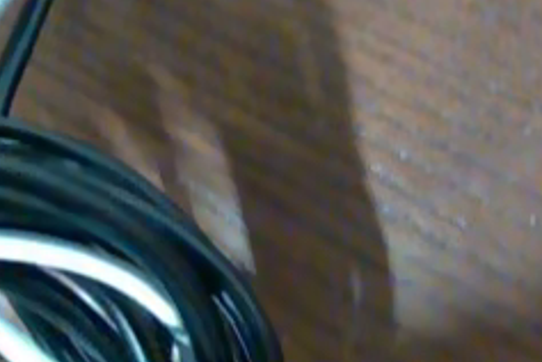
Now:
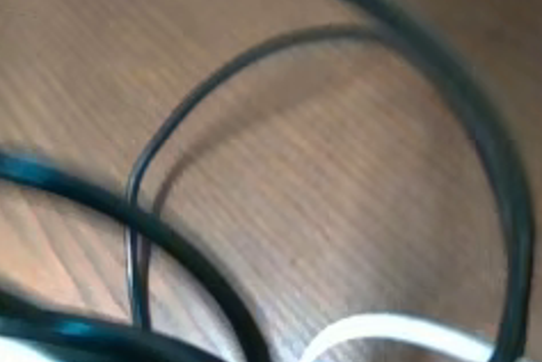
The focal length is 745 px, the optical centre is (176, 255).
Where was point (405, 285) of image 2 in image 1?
hidden
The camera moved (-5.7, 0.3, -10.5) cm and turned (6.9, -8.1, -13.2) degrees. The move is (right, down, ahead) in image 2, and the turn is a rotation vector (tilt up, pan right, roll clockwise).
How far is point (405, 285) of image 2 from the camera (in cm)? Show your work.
Match in image 1: hidden, so can't triangulate
Depth by eye ~ 22.3 cm
